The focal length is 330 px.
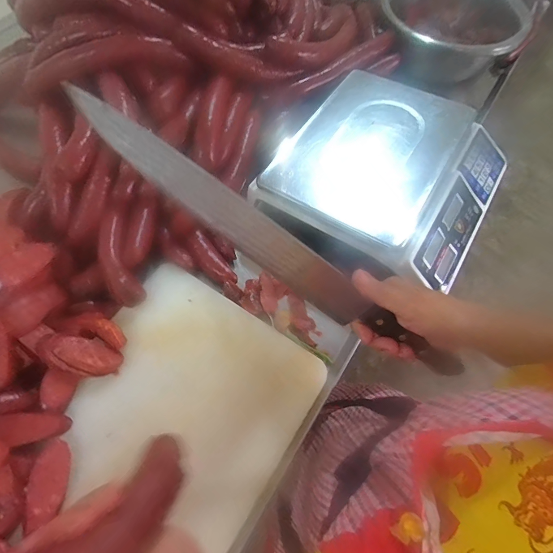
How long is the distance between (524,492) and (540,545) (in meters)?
0.022

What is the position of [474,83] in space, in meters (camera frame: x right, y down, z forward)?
(0.447, -0.435, 0.740)

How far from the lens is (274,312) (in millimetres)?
483

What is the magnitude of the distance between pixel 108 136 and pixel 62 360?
306 mm

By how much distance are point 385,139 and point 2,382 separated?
2.019 feet

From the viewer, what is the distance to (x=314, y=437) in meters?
0.451

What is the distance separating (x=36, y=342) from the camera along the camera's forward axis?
1.382 ft

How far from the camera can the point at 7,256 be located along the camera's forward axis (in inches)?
17.17

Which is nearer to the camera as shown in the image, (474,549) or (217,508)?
(474,549)

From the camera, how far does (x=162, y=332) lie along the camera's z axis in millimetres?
459

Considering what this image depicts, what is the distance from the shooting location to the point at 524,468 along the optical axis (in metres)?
0.174

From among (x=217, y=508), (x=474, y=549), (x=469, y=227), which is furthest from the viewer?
(x=469, y=227)

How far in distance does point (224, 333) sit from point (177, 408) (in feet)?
0.371

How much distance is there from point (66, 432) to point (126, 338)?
0.127 m

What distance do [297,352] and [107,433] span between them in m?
0.259

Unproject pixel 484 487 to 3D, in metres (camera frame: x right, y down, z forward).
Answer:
(0.117, 0.119, 0.185)

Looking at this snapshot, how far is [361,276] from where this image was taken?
288 mm

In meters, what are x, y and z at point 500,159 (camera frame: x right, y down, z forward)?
(0.401, -0.210, 0.587)

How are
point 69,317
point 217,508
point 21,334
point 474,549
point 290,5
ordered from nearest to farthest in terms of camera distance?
point 474,549 → point 217,508 → point 21,334 → point 69,317 → point 290,5

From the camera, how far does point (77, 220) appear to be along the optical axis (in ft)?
1.561

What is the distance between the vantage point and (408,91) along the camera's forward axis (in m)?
0.577

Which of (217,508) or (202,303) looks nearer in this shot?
(217,508)

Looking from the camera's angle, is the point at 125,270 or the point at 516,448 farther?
the point at 125,270
